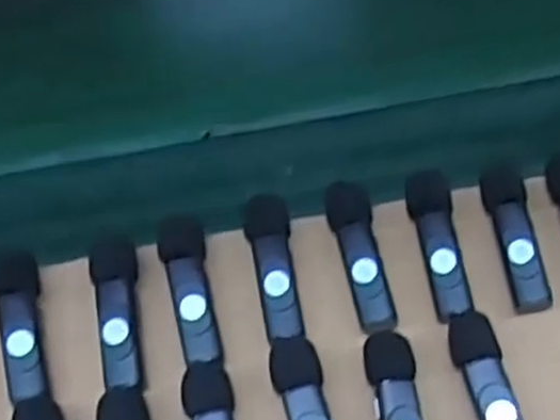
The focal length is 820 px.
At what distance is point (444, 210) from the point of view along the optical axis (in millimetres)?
337

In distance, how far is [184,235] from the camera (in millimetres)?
340

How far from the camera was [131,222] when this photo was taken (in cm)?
39.1

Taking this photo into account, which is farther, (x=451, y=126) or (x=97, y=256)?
(x=451, y=126)

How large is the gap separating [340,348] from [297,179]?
0.10m

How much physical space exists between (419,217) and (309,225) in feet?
0.15

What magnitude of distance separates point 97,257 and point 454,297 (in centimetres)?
14.5

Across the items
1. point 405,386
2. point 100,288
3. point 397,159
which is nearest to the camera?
point 405,386

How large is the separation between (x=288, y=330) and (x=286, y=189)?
88 millimetres

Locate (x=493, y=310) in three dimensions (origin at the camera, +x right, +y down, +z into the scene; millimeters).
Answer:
(85, 40, 321)

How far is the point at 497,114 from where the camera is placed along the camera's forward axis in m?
0.40

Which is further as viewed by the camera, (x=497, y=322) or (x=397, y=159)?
(x=397, y=159)

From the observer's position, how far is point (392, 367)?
30.8 cm

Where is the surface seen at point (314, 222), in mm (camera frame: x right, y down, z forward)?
(14, 5, 344)

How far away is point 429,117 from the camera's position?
1.323 feet

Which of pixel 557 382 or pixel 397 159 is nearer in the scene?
pixel 557 382

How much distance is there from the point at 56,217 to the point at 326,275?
0.14 m

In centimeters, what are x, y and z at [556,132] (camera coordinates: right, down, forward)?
(13.1, -3.7, 38.3)

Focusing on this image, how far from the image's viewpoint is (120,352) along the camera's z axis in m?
0.32

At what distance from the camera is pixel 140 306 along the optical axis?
332 millimetres

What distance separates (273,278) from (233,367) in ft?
0.12

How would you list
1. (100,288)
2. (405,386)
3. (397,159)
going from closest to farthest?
(405,386), (100,288), (397,159)

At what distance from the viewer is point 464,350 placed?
1.009ft
